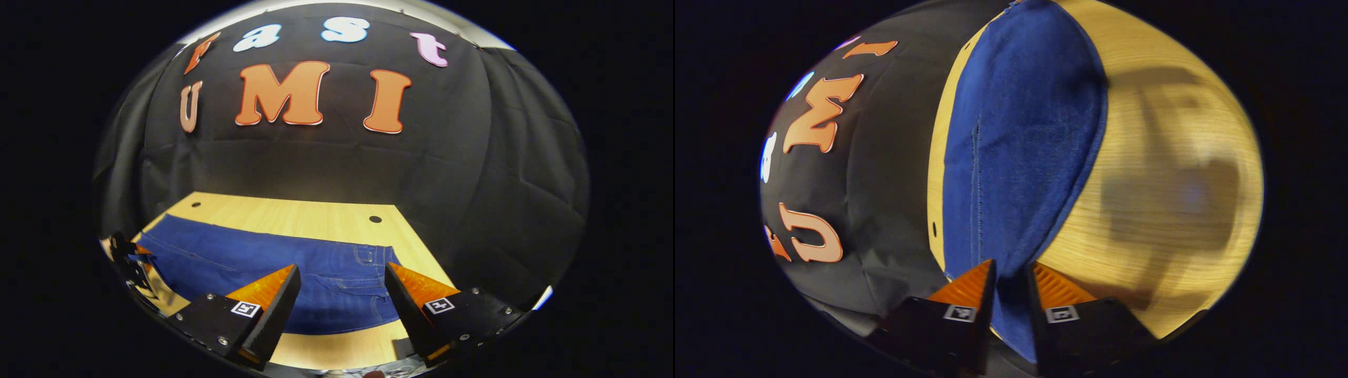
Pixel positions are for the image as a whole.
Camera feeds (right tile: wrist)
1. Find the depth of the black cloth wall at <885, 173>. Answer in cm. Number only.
47.8
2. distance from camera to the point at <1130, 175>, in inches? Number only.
3.2
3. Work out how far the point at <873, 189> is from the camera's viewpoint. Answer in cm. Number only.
45.2
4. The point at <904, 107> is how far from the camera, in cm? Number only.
47.7
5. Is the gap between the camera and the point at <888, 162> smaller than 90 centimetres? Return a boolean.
true
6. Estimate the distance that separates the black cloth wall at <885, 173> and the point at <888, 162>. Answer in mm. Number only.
46
